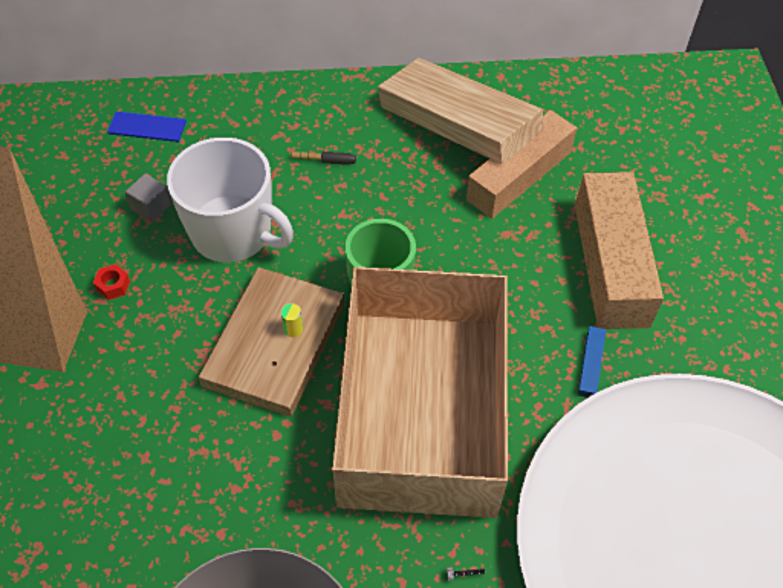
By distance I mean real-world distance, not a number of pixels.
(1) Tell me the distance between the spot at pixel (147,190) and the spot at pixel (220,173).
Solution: 6.8 centimeters
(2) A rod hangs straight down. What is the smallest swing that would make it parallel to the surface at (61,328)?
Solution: 0 deg
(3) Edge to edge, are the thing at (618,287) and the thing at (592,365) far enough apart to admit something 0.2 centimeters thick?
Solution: yes
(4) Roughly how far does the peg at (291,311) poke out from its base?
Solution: 2.7 centimeters
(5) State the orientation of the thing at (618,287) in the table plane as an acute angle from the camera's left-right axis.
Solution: 88 deg
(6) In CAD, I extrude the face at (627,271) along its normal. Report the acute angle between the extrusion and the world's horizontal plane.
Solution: 90 deg
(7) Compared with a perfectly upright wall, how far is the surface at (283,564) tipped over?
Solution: 7 deg
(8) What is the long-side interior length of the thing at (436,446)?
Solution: 17.1 centimeters
